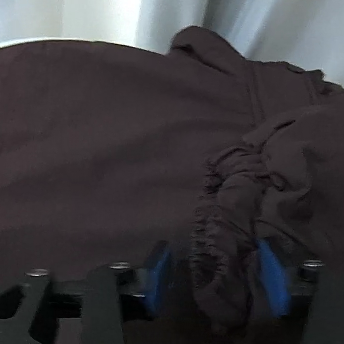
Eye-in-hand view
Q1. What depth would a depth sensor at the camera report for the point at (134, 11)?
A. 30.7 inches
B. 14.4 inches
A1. B. 14.4 inches

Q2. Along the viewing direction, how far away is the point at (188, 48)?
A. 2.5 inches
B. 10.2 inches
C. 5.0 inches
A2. B. 10.2 inches

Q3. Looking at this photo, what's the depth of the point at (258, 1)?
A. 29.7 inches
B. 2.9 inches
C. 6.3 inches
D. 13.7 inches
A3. D. 13.7 inches

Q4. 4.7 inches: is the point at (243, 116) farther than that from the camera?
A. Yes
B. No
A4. A. Yes

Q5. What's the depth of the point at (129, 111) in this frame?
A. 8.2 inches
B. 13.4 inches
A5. A. 8.2 inches

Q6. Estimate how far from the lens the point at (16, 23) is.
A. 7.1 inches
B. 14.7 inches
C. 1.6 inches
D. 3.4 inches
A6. B. 14.7 inches

